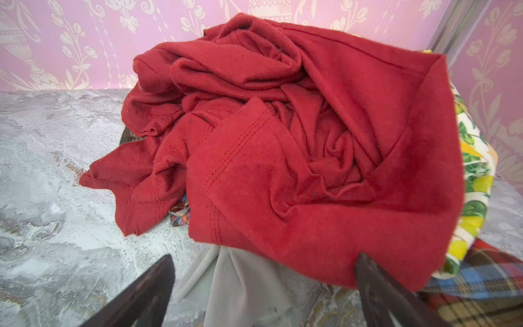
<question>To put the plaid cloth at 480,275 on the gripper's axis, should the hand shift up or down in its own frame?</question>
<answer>In the gripper frame, pointing straight at the plaid cloth at 480,275 requires the gripper to move down.</answer>
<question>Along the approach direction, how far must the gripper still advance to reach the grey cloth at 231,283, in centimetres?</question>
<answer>The gripper's remaining advance to be level with the grey cloth at 231,283 is 2.4cm.</answer>
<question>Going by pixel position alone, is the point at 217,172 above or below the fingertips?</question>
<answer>The point at 217,172 appears above the fingertips in the photo.</answer>
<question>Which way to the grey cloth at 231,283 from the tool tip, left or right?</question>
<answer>From the hand's current position, the grey cloth at 231,283 is to the left.</answer>
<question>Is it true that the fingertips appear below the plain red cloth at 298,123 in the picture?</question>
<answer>Yes.</answer>
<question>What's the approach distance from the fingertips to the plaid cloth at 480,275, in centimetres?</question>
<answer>The approach-axis offset between the TCP and the plaid cloth at 480,275 is 0.6cm.</answer>
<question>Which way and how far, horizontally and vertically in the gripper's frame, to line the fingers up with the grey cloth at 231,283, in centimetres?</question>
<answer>In the gripper's frame, pointing the fingers straight at the grey cloth at 231,283 calls for a shift of 2.3cm to the left and 5.5cm down.</answer>
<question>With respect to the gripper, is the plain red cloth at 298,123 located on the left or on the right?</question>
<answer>With respect to the fingers, the plain red cloth at 298,123 is located on the right.</answer>
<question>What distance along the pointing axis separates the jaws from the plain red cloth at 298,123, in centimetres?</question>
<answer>Only counting the approach direction, the plain red cloth at 298,123 is forward of the fingertip plane by 9.3cm.</answer>
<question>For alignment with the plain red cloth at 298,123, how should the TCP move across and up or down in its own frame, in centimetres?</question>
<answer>To line the gripper up with the plain red cloth at 298,123 in its own frame, it should move 3.3cm to the right and 4.2cm up.</answer>
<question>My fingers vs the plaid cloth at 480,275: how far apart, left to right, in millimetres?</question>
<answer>Measured left/right from the fingertips, the plaid cloth at 480,275 sits 131mm to the right.</answer>
